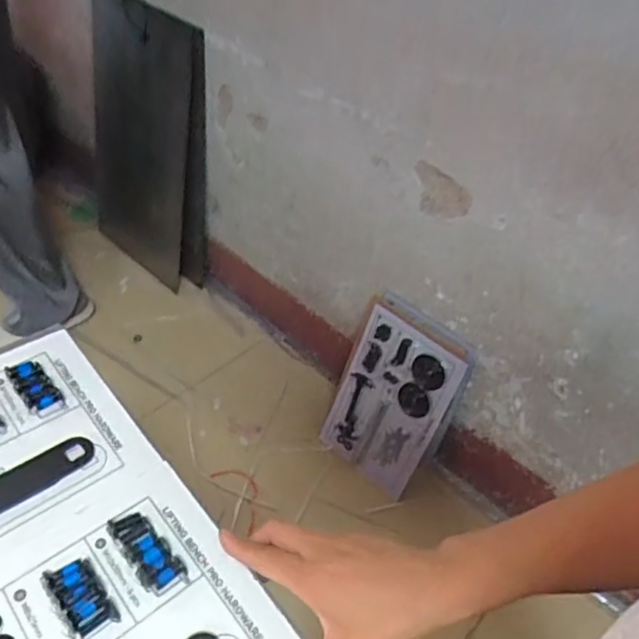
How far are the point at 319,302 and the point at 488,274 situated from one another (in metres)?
0.517

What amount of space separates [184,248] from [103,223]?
0.297 metres

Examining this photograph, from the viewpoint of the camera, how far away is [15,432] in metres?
0.495

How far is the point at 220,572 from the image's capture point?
430 mm

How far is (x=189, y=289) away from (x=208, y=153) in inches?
19.78

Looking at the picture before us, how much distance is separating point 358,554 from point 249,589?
0.087 meters

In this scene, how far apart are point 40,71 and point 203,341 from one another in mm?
976

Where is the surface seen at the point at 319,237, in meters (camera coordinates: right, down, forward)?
(-0.001, -0.174, 1.266)

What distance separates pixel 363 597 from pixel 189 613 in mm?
125

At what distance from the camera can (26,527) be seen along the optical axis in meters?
0.438

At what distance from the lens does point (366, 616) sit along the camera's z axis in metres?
0.374

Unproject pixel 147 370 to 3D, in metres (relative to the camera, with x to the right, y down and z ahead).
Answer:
(-0.426, 0.125, 1.464)

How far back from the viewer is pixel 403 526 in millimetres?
1263

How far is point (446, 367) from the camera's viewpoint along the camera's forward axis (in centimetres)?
118.3

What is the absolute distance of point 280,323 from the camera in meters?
1.562

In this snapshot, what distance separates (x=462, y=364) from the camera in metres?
1.118

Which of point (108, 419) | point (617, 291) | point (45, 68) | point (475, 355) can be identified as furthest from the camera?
point (45, 68)

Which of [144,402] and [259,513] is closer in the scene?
[259,513]

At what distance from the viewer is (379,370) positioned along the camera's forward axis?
125.7 cm

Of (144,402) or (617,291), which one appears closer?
(617,291)

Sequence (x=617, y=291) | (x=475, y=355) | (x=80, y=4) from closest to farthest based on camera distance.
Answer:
1. (x=617, y=291)
2. (x=475, y=355)
3. (x=80, y=4)

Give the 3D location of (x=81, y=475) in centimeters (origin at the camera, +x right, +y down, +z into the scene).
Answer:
(-19.0, 12.5, 47.3)
